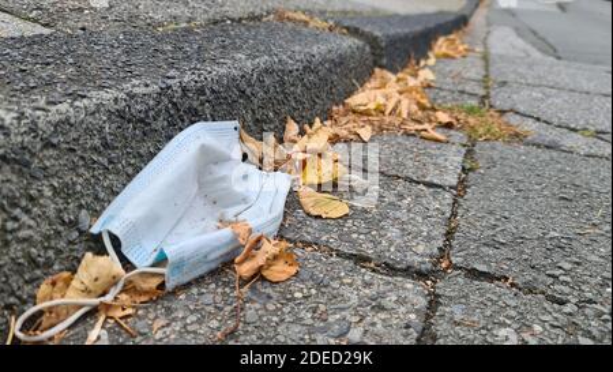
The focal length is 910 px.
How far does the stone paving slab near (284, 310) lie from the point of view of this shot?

29.5 inches

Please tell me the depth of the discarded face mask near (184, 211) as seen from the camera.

32.3 inches

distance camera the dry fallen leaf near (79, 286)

28.6 inches

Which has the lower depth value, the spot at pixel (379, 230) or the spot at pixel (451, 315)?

The spot at pixel (451, 315)

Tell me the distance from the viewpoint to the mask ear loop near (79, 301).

28.2 inches

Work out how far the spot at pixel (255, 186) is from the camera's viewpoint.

34.9 inches

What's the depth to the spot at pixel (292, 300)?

30.0 inches

